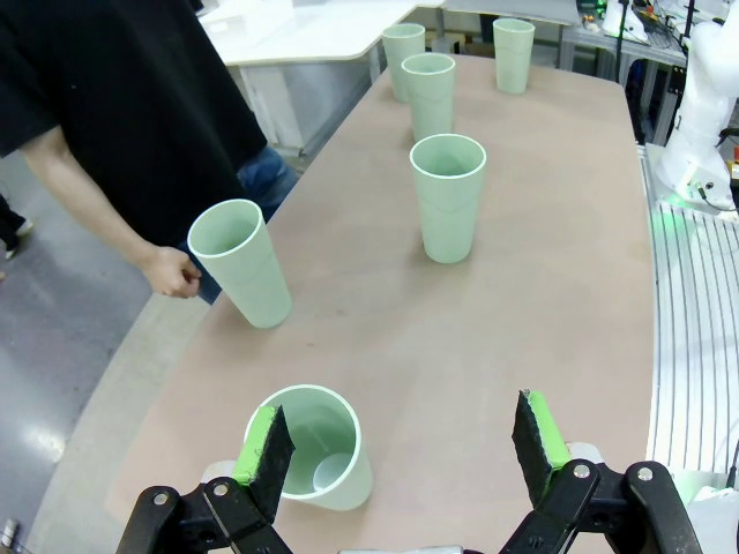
Prompt: How far away from the viewer does the point at <214, 244> sit, in m? Round it. Leave out the unit.
Response: 0.47

Prompt: Could you estimate how far the point at <346, 528> is from the camera, in m? Round it. Leave out the unit.
Response: 0.38

Prompt: Tell me the distance from the viewpoint to the point at <552, 248>. I need it in m. Round it. Leave out the unit.
Response: 0.56

Prompt: From the camera, how far is the point at <267, 98>, in m? Round it. Leave out the unit.
Response: 2.08

Prompt: How long would a straight line from the point at <298, 118> to the point at <552, 248> be, in m? Round it. Leave out the unit.
Response: 1.95

Prompt: Kindly provide the distance between the point at <267, 98> and the point at <346, 528>. I need it in m. Round it. Leave out the unit.
Response: 2.19

